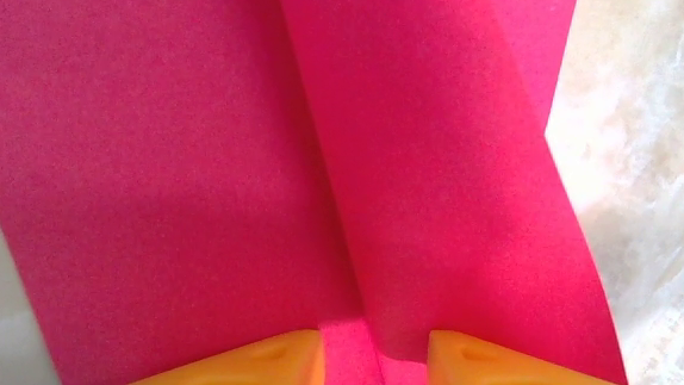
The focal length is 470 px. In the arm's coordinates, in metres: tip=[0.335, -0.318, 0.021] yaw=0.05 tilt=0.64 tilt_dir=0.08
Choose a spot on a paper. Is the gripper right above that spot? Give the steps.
Paper: pixel (174, 128)
Spot straight below the gripper: (368, 345)
Offset right in the image ≈ -0.028 m
Offset up in the image ≈ 0.049 m
Image right, in the arm's axes = (cos(yaw), sin(yaw)) = (cos(0.05), sin(0.05)) = (0.999, 0.050)
Image up, in the arm's axes = (-sin(yaw), cos(yaw)) = (-0.050, 0.999)
Move = offset right × image right + offset up × image up = -0.028 × (0.999, 0.050) + 0.049 × (-0.050, 0.999) = (-0.030, 0.048) m
Target = tip + move = (0.335, -0.318) + (-0.030, 0.048) = (0.305, -0.270) m
Length of the move = √((-0.030)² + 0.048²) = 0.057 m
Lined up (within 0.02 m)? 0.057 ≥ 0.02, so no
